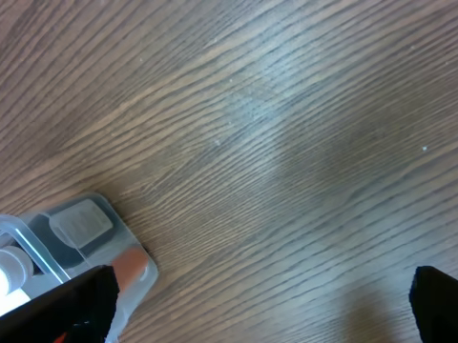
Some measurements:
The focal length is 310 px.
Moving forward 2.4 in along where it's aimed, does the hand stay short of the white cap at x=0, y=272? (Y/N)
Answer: Y.
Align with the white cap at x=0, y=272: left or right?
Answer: Left, as far as I can tell.
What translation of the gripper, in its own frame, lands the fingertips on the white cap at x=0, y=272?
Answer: The gripper should go 6.7 in left, 2.9 in down and 3.2 in forward.
